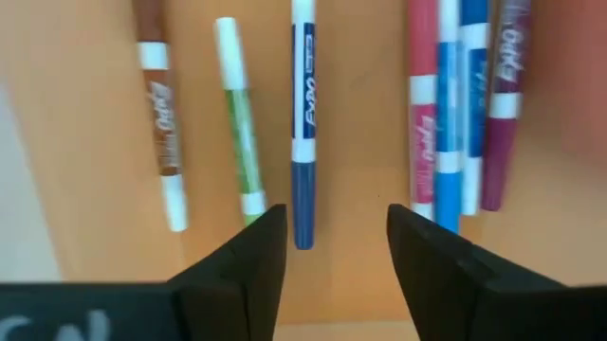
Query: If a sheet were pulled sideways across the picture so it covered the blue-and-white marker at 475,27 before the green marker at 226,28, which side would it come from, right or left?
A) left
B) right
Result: B) right
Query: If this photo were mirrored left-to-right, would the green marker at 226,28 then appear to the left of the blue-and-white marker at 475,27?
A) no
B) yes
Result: A) no
